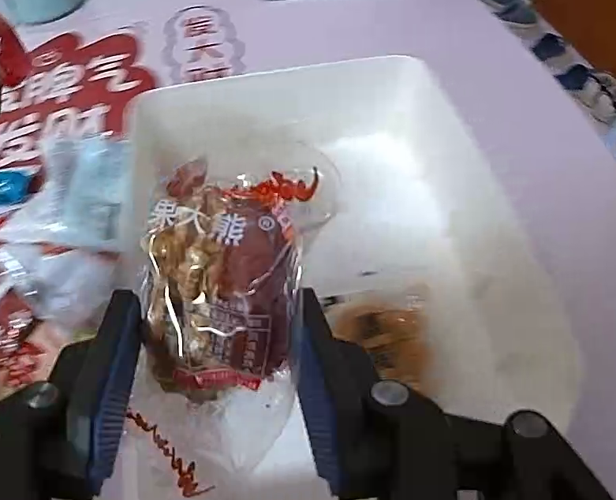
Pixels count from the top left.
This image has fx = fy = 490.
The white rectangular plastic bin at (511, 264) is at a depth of 29.8 centimetres.
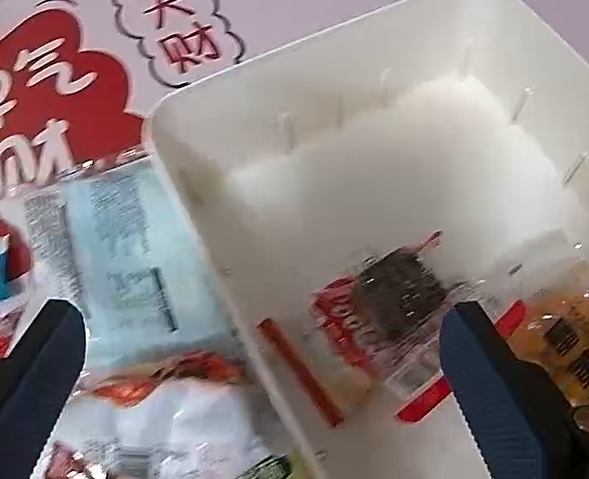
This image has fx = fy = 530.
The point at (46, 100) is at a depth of 38.2 centimetres.
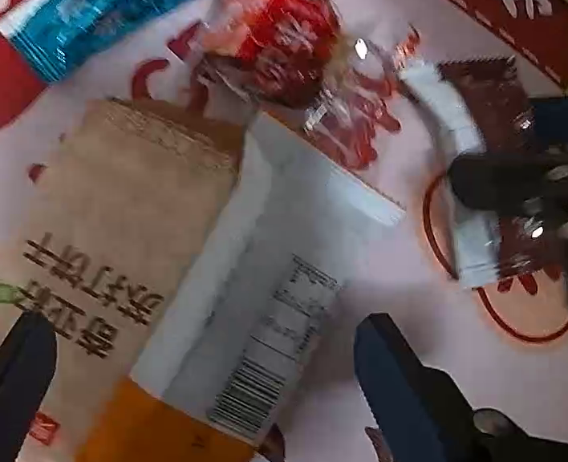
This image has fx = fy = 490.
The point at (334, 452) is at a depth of 14.1 centimetres.
